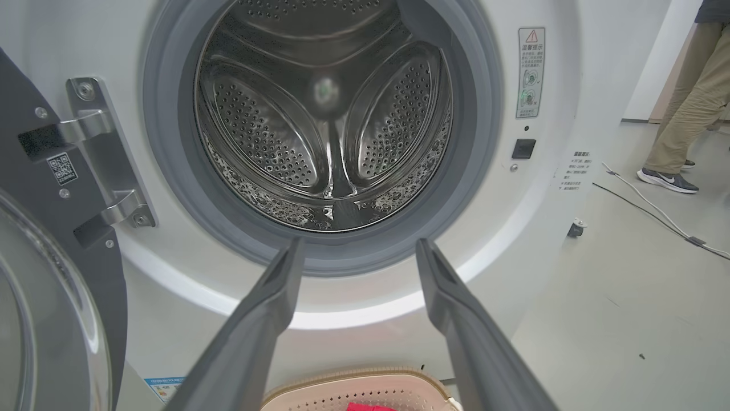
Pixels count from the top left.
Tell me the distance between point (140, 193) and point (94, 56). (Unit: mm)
105 mm
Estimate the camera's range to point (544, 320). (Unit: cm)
59.3 cm
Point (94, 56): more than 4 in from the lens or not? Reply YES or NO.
YES
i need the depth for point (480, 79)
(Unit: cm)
21.6 cm
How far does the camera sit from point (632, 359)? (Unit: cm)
51.7 cm
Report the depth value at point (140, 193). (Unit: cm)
22.8 cm
